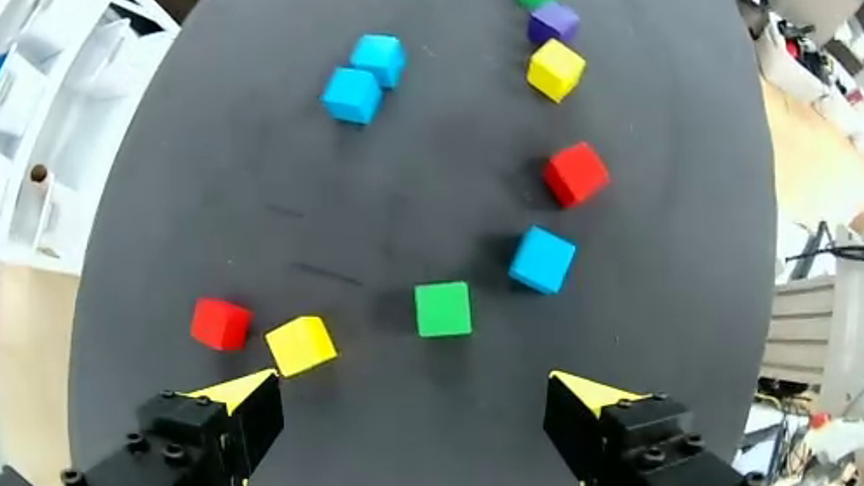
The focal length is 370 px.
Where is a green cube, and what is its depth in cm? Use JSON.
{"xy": [443, 312], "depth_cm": 20.6}
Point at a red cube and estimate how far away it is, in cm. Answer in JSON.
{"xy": [575, 175], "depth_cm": 21.0}
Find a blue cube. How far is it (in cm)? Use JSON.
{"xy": [544, 256], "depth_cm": 20.2}
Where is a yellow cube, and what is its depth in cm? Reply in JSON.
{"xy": [556, 68], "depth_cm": 22.4}
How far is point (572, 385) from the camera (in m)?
0.094
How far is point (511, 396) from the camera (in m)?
0.217
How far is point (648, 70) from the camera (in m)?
0.246
